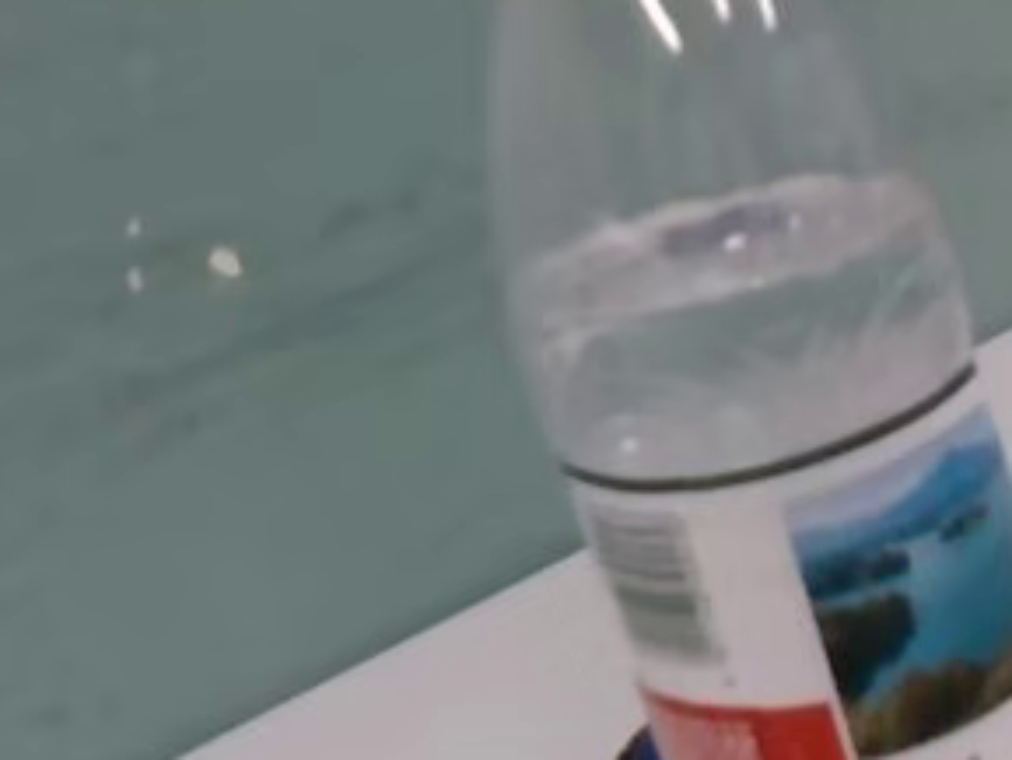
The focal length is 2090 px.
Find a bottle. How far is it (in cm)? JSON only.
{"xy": [793, 443], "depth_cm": 28.7}
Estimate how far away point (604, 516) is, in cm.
30.8
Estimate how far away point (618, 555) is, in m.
0.31
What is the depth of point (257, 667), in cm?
59.7
